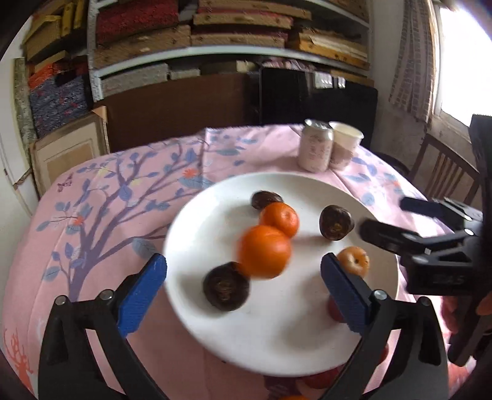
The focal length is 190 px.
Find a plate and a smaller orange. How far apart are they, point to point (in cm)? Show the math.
Plate: at (277, 345), depth ≈ 12.4 cm
Smaller orange: at (280, 219), depth ≈ 19.2 cm
Difference in the image plane ≈ 10.2 cm
Depth difference = 19.2 - 12.4 = 6.8 cm
Straight-line distance = sqrt(difference in the image plane^2 + depth difference^2) = sqrt(10.2^2 + 6.8^2) = 12.3 cm
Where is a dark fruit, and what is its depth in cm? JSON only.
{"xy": [226, 286], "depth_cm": 14.9}
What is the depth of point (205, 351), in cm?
12.4
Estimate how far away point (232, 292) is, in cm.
14.6
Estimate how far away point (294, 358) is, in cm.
10.8
